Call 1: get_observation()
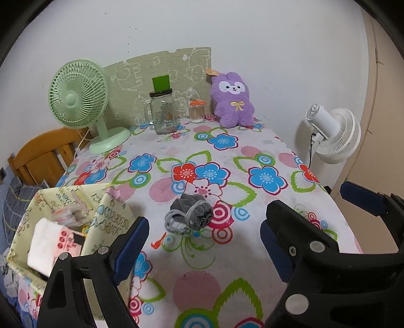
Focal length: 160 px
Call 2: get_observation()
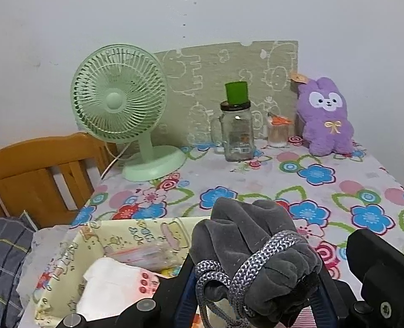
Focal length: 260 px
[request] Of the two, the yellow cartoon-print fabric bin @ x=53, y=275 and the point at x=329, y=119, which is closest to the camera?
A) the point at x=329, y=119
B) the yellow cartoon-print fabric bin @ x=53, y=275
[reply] B) the yellow cartoon-print fabric bin @ x=53, y=275
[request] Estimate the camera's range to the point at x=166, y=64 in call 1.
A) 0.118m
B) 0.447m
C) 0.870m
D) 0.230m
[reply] B) 0.447m
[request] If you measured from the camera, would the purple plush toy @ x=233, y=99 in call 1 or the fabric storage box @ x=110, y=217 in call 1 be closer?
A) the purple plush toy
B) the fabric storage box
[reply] B) the fabric storage box
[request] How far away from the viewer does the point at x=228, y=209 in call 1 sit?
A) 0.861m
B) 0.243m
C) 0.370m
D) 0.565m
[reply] B) 0.243m
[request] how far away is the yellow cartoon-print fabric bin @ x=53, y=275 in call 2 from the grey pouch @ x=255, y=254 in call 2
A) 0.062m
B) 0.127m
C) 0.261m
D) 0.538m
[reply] C) 0.261m
